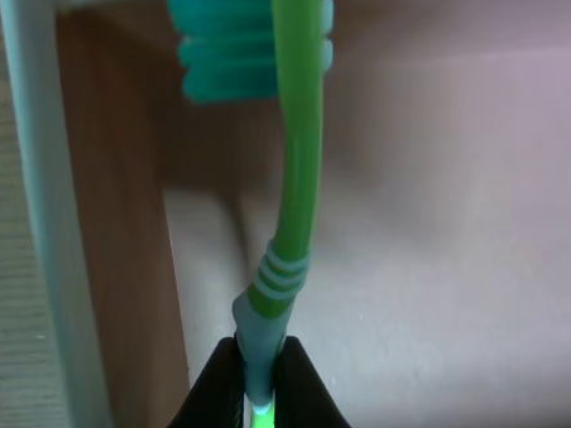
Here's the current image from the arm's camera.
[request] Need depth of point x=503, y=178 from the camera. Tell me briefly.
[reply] 0.152 m, roughly.
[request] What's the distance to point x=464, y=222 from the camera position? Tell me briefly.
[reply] That's 0.153 m.
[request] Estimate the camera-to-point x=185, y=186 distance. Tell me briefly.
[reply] That's 0.135 m.
